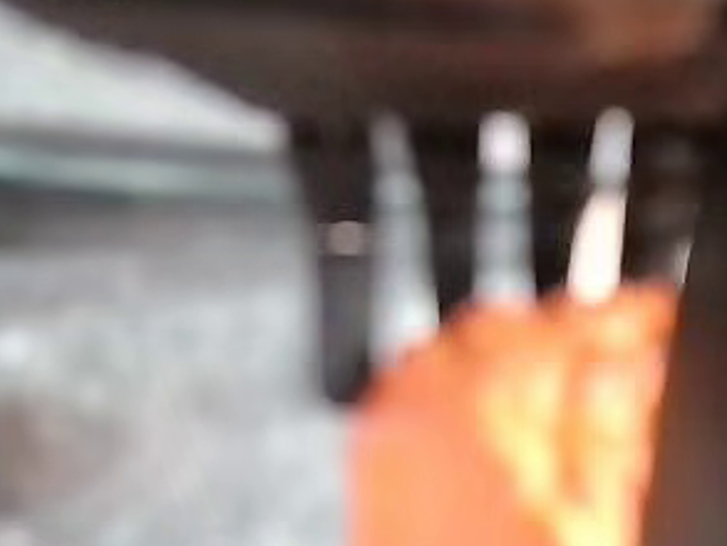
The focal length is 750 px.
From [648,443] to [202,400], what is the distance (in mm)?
553

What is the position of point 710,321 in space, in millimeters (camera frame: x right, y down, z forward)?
(28, 4, 58)

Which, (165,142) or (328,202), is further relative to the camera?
(165,142)

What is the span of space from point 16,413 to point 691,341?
0.578 metres

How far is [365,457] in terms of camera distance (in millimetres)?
131

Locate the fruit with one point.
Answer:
(492,522)

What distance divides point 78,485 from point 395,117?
56.1 centimetres

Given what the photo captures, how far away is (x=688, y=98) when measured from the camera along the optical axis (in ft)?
0.205

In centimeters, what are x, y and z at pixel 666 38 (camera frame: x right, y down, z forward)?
(2.2, -1.7, 5.4)

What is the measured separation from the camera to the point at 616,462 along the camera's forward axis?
10.4 cm

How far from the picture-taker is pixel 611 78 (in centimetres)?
6.3

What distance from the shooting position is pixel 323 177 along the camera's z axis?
0.122 meters

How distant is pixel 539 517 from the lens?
0.104 meters

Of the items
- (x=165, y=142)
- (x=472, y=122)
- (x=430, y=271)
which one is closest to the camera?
(x=472, y=122)

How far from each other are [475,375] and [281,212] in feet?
0.744

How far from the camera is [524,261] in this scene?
0.497ft

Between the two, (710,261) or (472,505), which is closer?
(710,261)

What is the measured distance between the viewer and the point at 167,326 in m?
0.596
